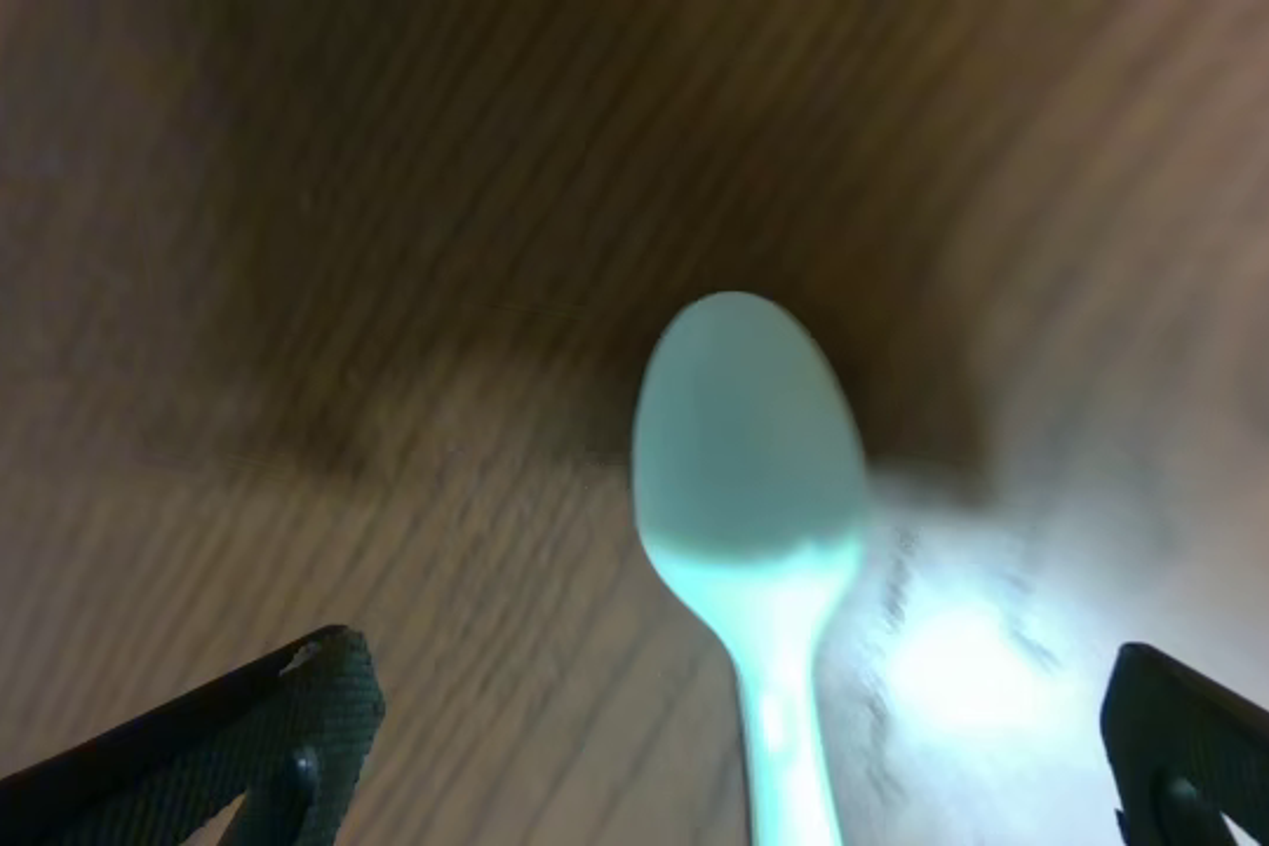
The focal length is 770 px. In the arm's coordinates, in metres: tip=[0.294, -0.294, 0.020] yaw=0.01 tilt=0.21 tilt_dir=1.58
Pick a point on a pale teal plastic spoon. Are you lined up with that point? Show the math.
Pale teal plastic spoon: pixel (748, 468)
Where the gripper would land: (728, 616)
Offset right in the image ≈ 0.002 m
Offset up in the image ≈ 0.023 m
Image right, in the arm's axes = (cos(yaw), sin(yaw)) = (cos(0.01), sin(0.01)) = (1.000, 0.010)
Image up, in the arm's axes = (-sin(yaw), cos(yaw)) = (-0.010, 1.000)
Move = offset right · image right + offset up · image up = 0.002 · (1.000, 0.010) + 0.023 · (-0.010, 1.000) = (0.002, 0.023) m
New position = tip + move = (0.294, -0.294) + (0.002, 0.023) = (0.296, -0.271) m
Length of the move = √(0.002² + 0.023²) = 0.023 m
Lined up (within 0.02 m)? 0.023 ≥ 0.02, so no
